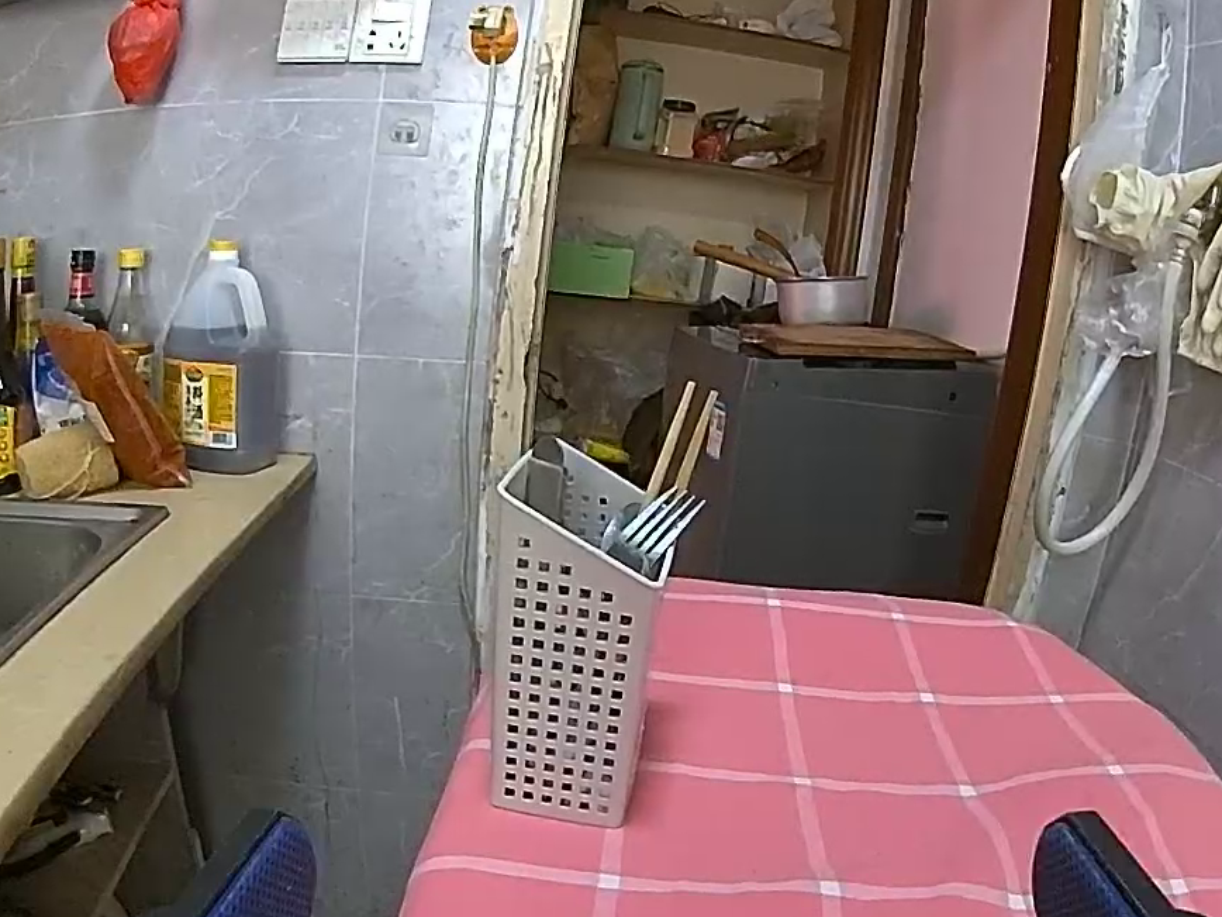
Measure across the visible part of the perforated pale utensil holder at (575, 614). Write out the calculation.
Physical size: about 19.4 cm
Edge pixels: (542, 814), (593, 459)
Apparent size = sqrt((593 - 542)^2 + (814 - 459)^2) = 359 px
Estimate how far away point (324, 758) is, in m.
1.10
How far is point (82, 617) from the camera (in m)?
0.51
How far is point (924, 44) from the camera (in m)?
1.82
